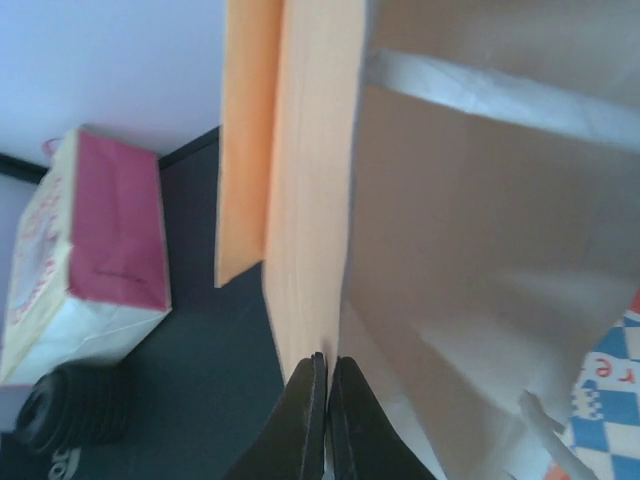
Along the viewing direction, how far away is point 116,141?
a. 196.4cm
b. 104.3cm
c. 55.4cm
c
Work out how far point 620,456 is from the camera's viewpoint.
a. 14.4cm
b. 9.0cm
a
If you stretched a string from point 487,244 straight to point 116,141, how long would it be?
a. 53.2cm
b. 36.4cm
a
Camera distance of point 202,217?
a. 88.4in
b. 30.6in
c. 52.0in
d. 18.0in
d
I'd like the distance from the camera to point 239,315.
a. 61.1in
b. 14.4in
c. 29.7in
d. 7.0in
b
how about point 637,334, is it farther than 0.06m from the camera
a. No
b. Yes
b
